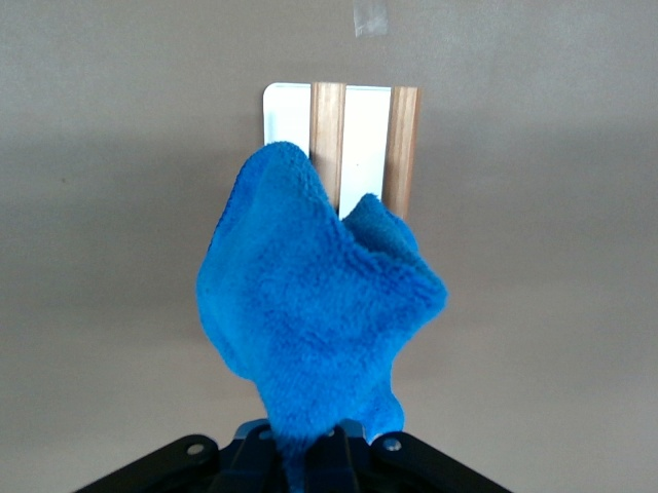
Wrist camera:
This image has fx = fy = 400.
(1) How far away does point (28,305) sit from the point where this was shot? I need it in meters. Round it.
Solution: 0.32 m
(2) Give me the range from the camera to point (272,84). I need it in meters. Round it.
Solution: 0.28 m
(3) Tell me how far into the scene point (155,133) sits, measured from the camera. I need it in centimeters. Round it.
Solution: 29 cm
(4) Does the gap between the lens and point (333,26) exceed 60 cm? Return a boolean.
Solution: false
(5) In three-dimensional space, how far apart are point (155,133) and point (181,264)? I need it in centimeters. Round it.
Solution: 10 cm
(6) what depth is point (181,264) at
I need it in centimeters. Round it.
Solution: 32 cm
